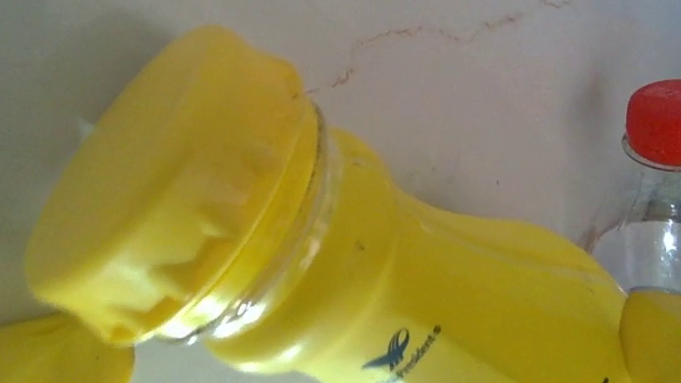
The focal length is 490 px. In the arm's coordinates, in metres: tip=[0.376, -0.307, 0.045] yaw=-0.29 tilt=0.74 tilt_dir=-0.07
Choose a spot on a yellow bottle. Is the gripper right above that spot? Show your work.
Yellow bottle: pixel (417, 314)
Spot straight below the gripper: (370, 318)
Error right in the picture ≈ -0.002 m
Error up in the picture ≈ 0.009 m
Picture right, in the arm's axes = (cos(yaw), sin(yaw)) = (cos(-0.29), sin(-0.29)) = (0.958, -0.286)
Picture up, in the arm's axes = (-sin(yaw), cos(yaw)) = (0.286, 0.958)
Move = error right × picture right + error up × picture up = -0.002 × (0.958, -0.286) + 0.009 × (0.286, 0.958) = (0.001, 0.009) m
Goal = tip + move = (0.376, -0.307) + (0.001, 0.009) = (0.377, -0.298) m
Distance to move = √(0.001² + 0.009²) = 0.009 m
Lined up (within 0.02 m)? 0.009 < 0.02, so yes
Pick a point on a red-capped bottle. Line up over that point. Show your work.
Red-capped bottle: pixel (674, 235)
Spot straight below the gripper: (370, 318)
Error right in the picture ≈ 0.121 m
Error up in the picture ≈ -0.021 m, after correcting for the viewing angle (in raw pixels, the point is above the landing spot)
Picture right, in the arm's axes = (cos(yaw), sin(yaw)) = (cos(-0.29), sin(-0.29)) = (0.958, -0.286)
Picture up, in the arm's axes = (-sin(yaw), cos(yaw)) = (0.286, 0.958)
Move = error right × picture right + error up × picture up = 0.121 × (0.958, -0.286) + (-0.021) × (0.286, 0.958) = (0.110, -0.055) m
Goal = tip + move = (0.376, -0.307) + (0.110, -0.055) = (0.486, -0.362) m
Distance to move = √(0.110² + (-0.055)²) = 0.123 m
Lined up before the move (within 0.02 m)? 0.123 ≥ 0.02, so no
